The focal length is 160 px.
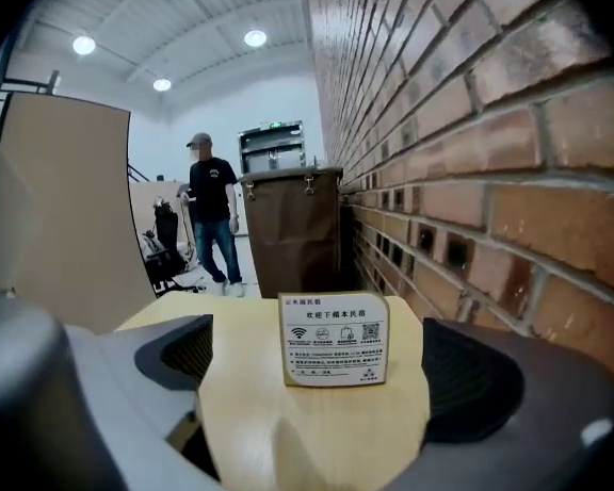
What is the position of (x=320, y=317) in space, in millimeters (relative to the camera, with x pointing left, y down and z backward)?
(-14, 76, -161)

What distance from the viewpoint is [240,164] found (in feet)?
13.159

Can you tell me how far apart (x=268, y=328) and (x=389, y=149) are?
0.443 metres

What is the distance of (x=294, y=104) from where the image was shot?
3.413 meters

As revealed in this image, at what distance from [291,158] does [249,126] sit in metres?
1.499

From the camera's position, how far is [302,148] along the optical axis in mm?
3785

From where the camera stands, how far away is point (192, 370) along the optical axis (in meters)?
0.064

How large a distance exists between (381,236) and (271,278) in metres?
0.468

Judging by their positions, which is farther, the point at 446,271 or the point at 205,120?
the point at 205,120

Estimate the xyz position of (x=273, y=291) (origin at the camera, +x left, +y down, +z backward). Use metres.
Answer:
(0.149, 0.203, -0.695)

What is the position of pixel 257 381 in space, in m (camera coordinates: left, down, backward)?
(0.065, 0.175, -0.167)

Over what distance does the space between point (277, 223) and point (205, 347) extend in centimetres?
53.8

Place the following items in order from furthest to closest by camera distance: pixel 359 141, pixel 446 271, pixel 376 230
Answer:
pixel 359 141, pixel 376 230, pixel 446 271

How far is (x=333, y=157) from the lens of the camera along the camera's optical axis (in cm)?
158.7

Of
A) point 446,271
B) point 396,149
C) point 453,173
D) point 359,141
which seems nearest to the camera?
point 453,173

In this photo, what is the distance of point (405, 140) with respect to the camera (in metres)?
0.230

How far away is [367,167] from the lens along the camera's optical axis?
0.488 meters

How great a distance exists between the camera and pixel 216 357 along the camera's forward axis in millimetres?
202

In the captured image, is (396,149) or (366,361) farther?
(396,149)

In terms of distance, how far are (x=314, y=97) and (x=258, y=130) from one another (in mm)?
1743

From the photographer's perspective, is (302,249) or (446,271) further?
(302,249)

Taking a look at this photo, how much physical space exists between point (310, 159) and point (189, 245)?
3557mm

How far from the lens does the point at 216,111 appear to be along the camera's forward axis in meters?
3.477
